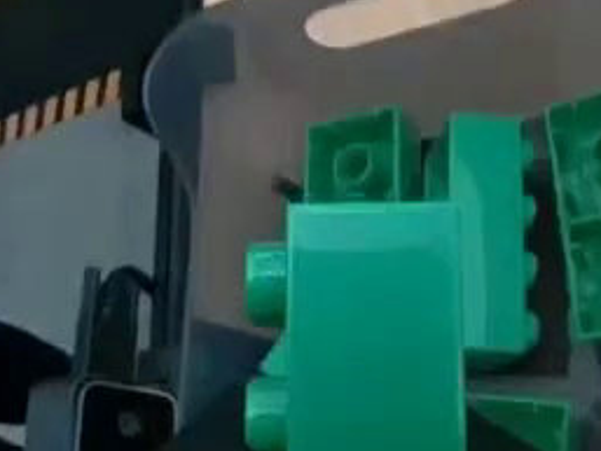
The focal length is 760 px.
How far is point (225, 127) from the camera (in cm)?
22.9
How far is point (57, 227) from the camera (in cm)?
151.7
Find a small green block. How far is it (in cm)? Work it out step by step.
Location: (361, 167)
Edge pixels: (308, 157), (420, 153)
Apparent size = √((420 − 308)² + (157 − 153)²) = 112 px
Real size ≈ 3.1 cm
Distance = focal length × real size ÷ apparent size = 760 × 3.1 ÷ 112 = 21.0 cm
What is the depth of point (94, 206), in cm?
147.5
